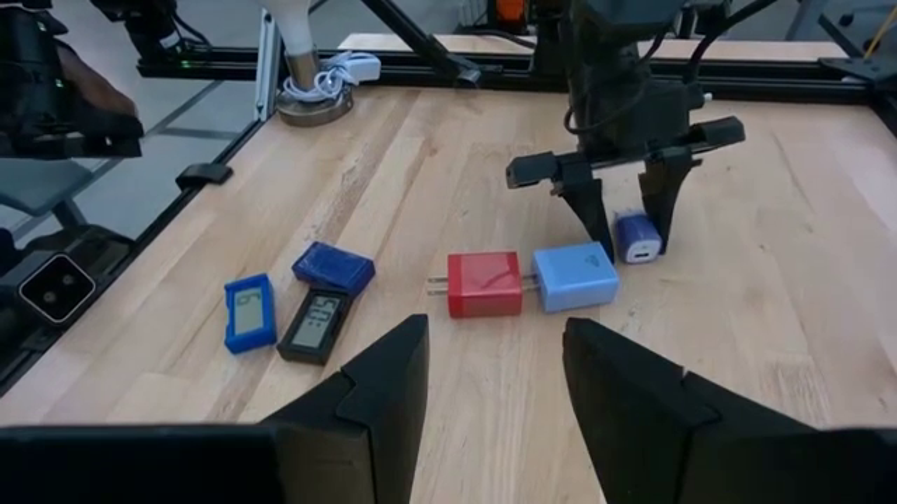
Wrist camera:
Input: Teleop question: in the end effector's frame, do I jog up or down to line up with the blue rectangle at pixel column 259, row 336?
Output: down
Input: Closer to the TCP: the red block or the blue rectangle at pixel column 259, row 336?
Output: the red block
